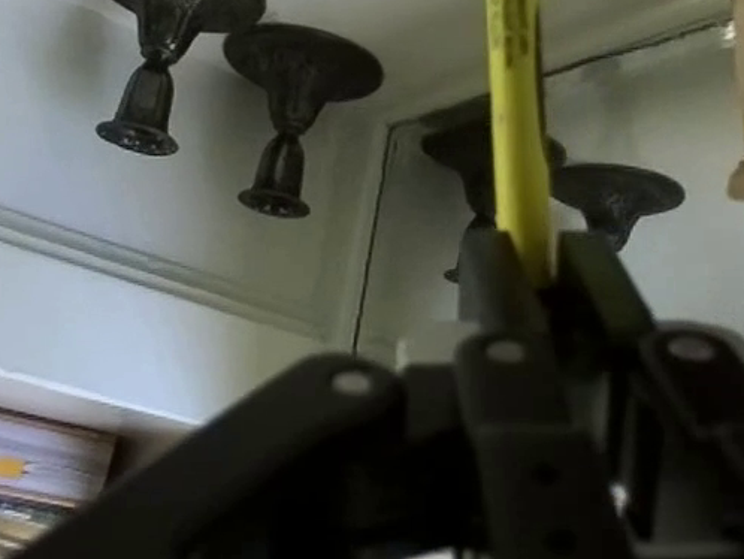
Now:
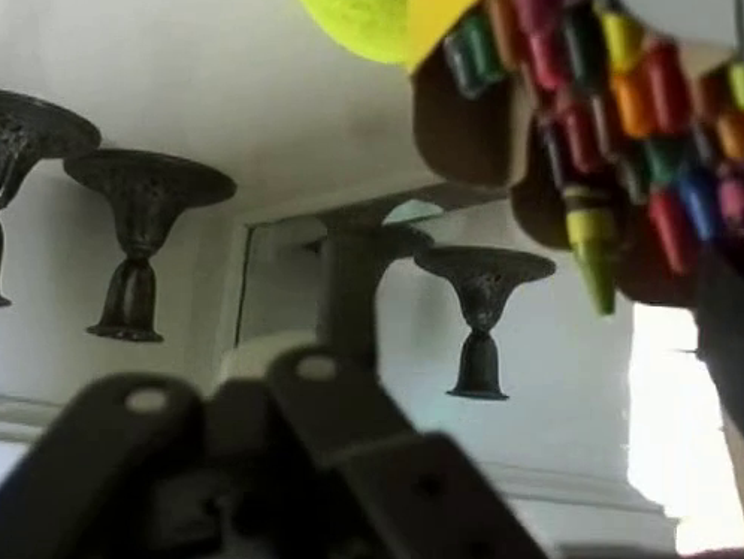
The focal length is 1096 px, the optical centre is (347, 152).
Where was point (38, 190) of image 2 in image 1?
[198, 78]
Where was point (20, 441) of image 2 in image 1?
[168, 296]
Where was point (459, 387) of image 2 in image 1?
hidden
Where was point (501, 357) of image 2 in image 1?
hidden
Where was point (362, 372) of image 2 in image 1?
on the gripper
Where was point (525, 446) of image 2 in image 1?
hidden
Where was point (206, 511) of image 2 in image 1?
on the gripper
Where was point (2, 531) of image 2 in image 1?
on the gripper
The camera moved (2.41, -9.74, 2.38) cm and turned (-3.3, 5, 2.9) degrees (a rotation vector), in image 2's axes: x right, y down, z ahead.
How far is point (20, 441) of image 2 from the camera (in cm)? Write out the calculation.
Match in image 1: (168, 296)
Lens distortion: small
Without the rotation = (168, 296) rotated by (3.3, -5, -2.9) degrees = (76, 246)
Parallax in y = 246 − 441 = -195 px
Pixels from centre = 246 − 152 = 94 px
Depth = (focal length × move down − pixels from centre × move ahead) ÷ parallax = (1096 × (-9.74) − 94 × 2.38) ÷ (-195) = (-10675.04 − 223.72) ÷ (-195) = -10898.76 ÷ (-195) = 55.9 cm
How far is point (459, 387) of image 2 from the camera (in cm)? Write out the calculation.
Match in image 1: hidden, so can't triangulate
Estimated depth ≈ 72.1 cm
